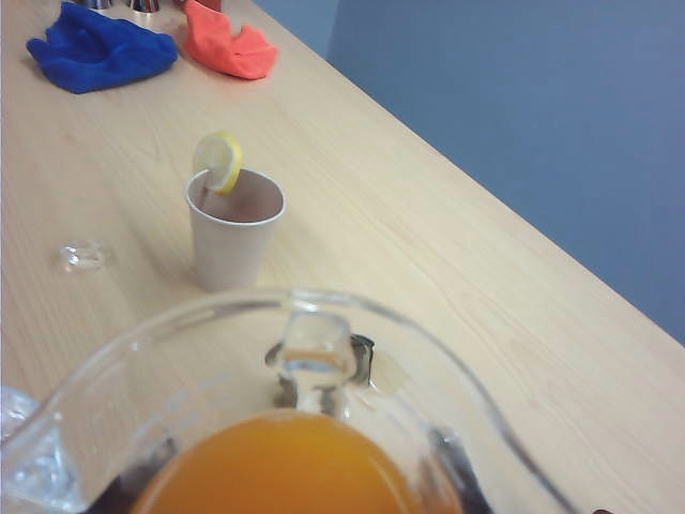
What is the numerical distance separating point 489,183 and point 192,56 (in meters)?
1.46

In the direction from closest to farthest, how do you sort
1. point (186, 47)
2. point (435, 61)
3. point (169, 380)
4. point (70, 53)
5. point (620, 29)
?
point (169, 380) → point (70, 53) → point (186, 47) → point (620, 29) → point (435, 61)

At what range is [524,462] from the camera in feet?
1.26

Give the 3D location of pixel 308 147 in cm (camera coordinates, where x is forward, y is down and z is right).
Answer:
(63.9, -14.2, -5.2)

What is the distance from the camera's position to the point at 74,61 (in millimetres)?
584

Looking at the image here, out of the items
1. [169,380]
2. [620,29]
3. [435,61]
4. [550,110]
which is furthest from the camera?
[435,61]

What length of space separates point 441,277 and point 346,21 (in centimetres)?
222.8

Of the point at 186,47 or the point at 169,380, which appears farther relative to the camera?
the point at 186,47

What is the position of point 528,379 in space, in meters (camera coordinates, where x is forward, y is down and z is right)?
(0.447, 0.114, 0.164)

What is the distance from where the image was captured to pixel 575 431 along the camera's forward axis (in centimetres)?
41.9

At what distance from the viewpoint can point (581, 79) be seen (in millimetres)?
1568

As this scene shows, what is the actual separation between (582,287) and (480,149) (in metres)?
1.47

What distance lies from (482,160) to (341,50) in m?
1.03

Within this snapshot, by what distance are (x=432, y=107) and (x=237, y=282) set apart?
186.1 centimetres

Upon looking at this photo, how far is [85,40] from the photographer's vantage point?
628 mm

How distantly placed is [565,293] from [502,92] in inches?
56.81

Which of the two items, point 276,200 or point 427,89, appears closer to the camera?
point 276,200

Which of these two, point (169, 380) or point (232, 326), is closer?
point (169, 380)

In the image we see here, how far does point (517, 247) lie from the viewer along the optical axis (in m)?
0.59

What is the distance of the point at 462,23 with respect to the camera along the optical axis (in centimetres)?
186.8

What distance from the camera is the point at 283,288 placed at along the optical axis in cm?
44.8

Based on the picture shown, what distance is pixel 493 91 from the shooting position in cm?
183.2

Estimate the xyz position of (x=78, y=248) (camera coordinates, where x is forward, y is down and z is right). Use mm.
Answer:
(419, -6, -231)
